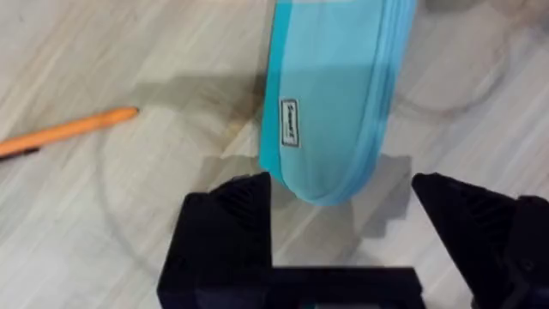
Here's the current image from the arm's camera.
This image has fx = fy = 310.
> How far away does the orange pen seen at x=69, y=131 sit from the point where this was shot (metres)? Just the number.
0.240
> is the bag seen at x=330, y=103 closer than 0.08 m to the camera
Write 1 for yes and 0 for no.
0
